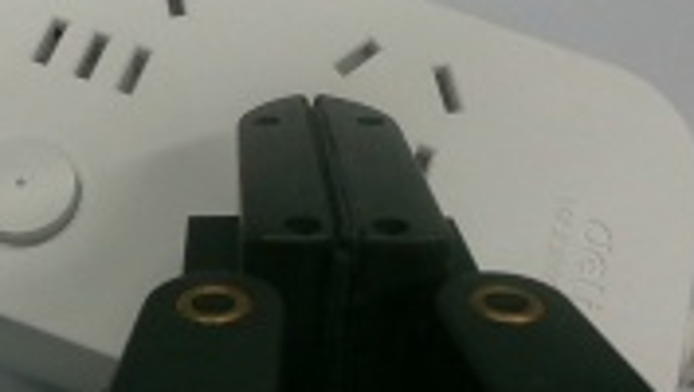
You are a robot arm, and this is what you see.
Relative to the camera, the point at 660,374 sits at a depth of 112 mm.
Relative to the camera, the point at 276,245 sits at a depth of 81 mm.
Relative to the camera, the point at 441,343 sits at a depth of 77 mm.
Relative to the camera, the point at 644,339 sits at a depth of 114 mm.
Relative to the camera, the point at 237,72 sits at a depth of 119 mm.
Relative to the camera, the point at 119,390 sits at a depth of 64 mm.
